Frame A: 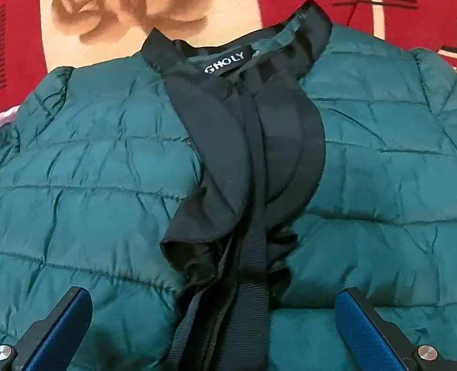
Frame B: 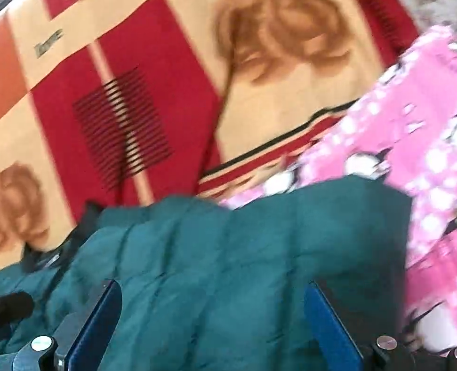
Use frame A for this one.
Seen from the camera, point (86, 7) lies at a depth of 0.259 m.
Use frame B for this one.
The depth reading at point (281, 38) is 0.350 m.
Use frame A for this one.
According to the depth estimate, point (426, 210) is 0.140 m from the camera.
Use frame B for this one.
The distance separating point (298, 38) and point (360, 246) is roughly 0.299 m.
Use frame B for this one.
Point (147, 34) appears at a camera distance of 0.349 m.
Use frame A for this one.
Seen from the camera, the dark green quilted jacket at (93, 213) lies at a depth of 0.150 m.
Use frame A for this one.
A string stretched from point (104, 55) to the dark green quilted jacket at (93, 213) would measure 0.218 m.
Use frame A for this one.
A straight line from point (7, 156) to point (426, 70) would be 0.366 m long.
